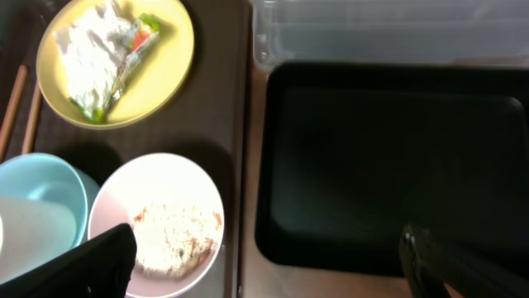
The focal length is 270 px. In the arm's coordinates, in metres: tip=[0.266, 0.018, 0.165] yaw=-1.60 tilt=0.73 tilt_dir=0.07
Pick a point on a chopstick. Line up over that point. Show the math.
Chopstick: at (35, 102)
Where the gripper would land: (278, 235)
Gap right in the image ≈ -0.281 m
Gap up in the image ≈ 0.145 m
Image right, in the arm's axes = (cos(yaw), sin(yaw)) = (cos(-1.60), sin(-1.60)) = (-0.029, -1.000)
Image up, in the arm's axes = (-sin(yaw), cos(yaw)) = (1.000, -0.029)
Move = gap right × image right + gap up × image up = -0.281 × (-0.029, -1.000) + 0.145 × (1.000, -0.029) = (0.153, 0.277) m
New position = tip + move = (0.266, 0.018) + (0.153, 0.277) = (0.419, 0.295) m
Length of the move = √(0.153² + 0.277²) = 0.316 m
Lined up before the move (within 0.02 m)? 0.316 ≥ 0.02, so no
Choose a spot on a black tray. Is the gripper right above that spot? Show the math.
Black tray: at (395, 151)
Where the gripper would land: (278, 235)
Gap right in the image ≈ 0.119 m
Gap up in the image ≈ 0.081 m
Image right, in the arm's axes = (cos(yaw), sin(yaw)) = (cos(-1.60), sin(-1.60)) = (-0.029, -1.000)
Image up, in the arm's axes = (-sin(yaw), cos(yaw)) = (1.000, -0.029)
Move = gap right × image right + gap up × image up = 0.119 × (-0.029, -1.000) + 0.081 × (1.000, -0.029) = (0.078, -0.121) m
New position = tip + move = (0.266, 0.018) + (0.078, -0.121) = (0.344, -0.103) m
Length of the move = √(0.078² + (-0.121)²) = 0.144 m
Lined up (within 0.02 m)? 0.144 ≥ 0.02, so no
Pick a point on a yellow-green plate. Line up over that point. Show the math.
Yellow-green plate: at (154, 82)
Where the gripper would land: (278, 235)
Gap right in the image ≈ -0.139 m
Gap up in the image ≈ 0.165 m
Image right, in the arm's axes = (cos(yaw), sin(yaw)) = (cos(-1.60), sin(-1.60)) = (-0.029, -1.000)
Image up, in the arm's axes = (-sin(yaw), cos(yaw)) = (1.000, -0.029)
Move = gap right × image right + gap up × image up = -0.139 × (-0.029, -1.000) + 0.165 × (1.000, -0.029) = (0.169, 0.134) m
New position = tip + move = (0.266, 0.018) + (0.169, 0.134) = (0.435, 0.152) m
Length of the move = √(0.169² + 0.134²) = 0.216 m
Lined up before the move (within 0.02 m)? 0.216 ≥ 0.02, so no
